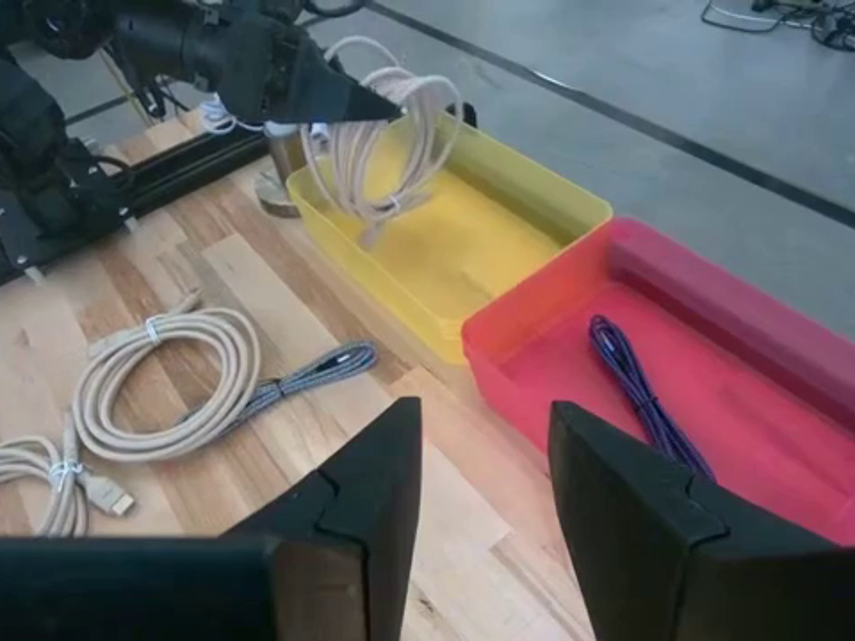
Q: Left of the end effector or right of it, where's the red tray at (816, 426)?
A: Right.
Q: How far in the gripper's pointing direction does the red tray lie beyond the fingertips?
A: 25.9 cm.
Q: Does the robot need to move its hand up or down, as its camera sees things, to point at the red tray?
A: Down.
